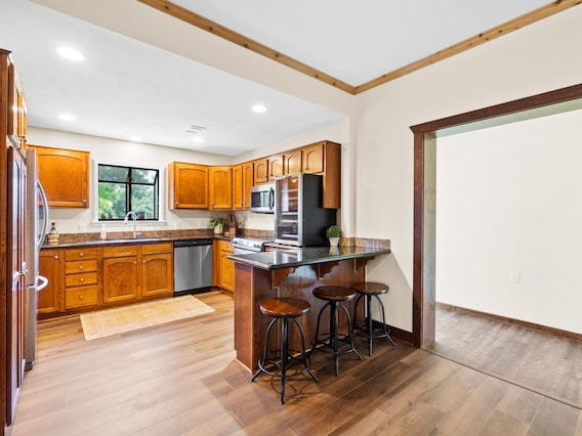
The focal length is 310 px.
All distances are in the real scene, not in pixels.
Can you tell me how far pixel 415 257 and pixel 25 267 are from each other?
3.41 m

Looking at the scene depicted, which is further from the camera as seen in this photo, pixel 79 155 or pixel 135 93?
pixel 79 155

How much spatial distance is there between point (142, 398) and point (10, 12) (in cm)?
269

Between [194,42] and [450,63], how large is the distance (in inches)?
90.9

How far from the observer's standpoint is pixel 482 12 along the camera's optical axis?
233 centimetres

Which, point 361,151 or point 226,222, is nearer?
point 361,151

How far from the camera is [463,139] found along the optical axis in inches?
156

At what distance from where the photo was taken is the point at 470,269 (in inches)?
153

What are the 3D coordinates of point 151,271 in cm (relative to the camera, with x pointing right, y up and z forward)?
(-211, -82, 473)

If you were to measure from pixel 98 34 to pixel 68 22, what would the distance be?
0.56ft

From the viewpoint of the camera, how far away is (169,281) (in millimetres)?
4892

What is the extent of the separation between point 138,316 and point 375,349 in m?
2.94

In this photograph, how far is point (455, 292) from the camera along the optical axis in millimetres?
4032

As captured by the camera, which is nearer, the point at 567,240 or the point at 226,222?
the point at 567,240

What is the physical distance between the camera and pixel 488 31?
2559mm

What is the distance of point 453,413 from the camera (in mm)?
1968

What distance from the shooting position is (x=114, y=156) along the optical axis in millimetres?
5025

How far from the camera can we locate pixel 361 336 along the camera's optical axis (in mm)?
3277

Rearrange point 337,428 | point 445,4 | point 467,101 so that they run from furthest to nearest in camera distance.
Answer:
point 467,101, point 445,4, point 337,428

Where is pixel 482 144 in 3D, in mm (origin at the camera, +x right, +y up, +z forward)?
(2426, 927, 3785)

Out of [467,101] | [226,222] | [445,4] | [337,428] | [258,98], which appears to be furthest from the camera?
[226,222]

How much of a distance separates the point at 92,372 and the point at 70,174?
3.00 meters

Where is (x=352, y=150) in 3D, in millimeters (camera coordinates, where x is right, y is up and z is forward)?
(764, 820, 3720)
